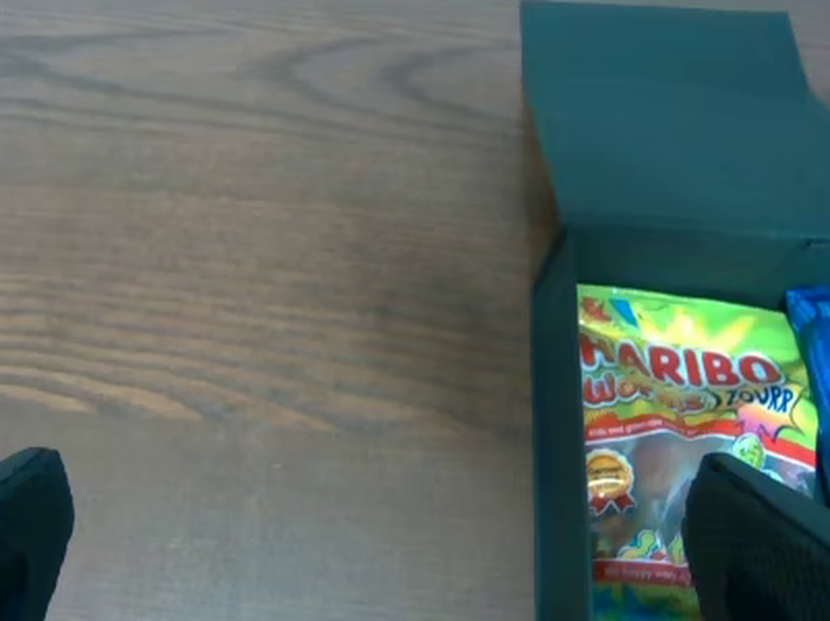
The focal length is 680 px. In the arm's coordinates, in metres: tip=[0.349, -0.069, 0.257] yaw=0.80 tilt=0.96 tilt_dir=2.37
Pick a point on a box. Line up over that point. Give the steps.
Box: pixel (733, 203)
Where the gripper would land: (367, 583)
Error right in the picture ≈ 0.185 m
Error up in the picture ≈ 0.171 m
Picture right, in the arm's axes = (cos(yaw), sin(yaw)) = (cos(0.80), sin(0.80)) = (0.697, 0.717)
Picture up, in the arm's axes = (-sin(yaw), cos(yaw)) = (-0.717, 0.697)
Move = error right × picture right + error up × picture up = 0.185 × (0.697, 0.717) + 0.171 × (-0.717, 0.697) = (0.006, 0.252) m
Goal = tip + move = (0.349, -0.069) + (0.006, 0.252) = (0.355, 0.183) m
Distance to move = √(0.006² + 0.252²) = 0.252 m
Lined up before moving (within 0.02 m)? 0.252 ≥ 0.02, so no
